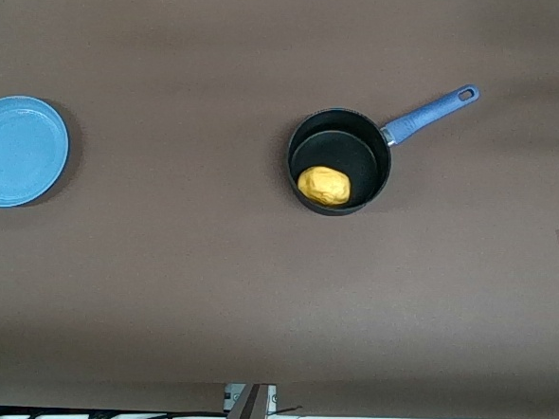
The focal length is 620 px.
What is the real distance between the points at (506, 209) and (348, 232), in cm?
27.4
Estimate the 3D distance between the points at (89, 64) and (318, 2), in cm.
44.8
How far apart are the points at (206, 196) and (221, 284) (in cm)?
15.0
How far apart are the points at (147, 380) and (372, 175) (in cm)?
49.5
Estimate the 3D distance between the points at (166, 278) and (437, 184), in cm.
48.8
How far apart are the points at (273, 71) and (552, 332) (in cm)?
63.7
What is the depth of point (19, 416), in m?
0.961
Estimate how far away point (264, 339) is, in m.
0.990
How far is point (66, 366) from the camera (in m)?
0.978
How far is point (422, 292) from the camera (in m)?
1.015
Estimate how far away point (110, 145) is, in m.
1.098
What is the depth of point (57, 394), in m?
0.959
